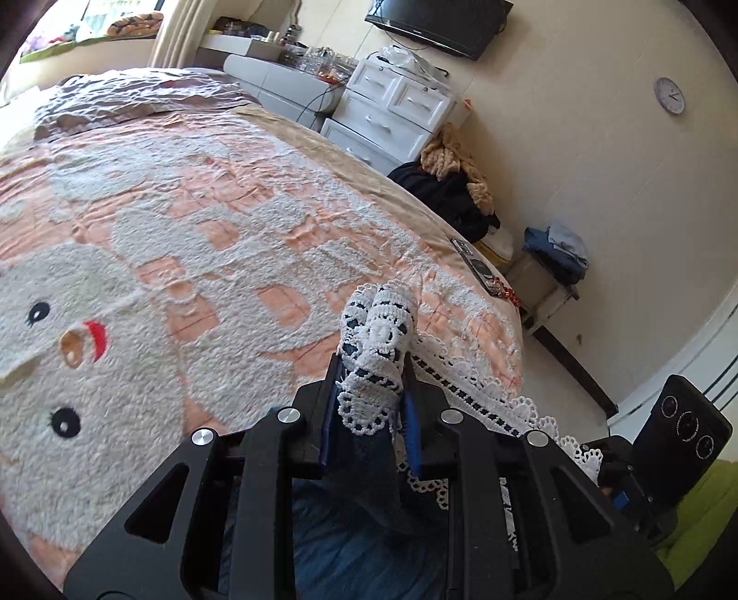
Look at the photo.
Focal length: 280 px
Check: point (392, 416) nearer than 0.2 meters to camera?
Yes.
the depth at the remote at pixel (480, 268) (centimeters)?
57 centimeters.
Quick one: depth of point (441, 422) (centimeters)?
7 centimeters.
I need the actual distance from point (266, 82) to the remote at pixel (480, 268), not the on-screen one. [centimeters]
173 centimeters.
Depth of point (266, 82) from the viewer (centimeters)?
134 centimeters.
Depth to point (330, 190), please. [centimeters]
48 centimeters.
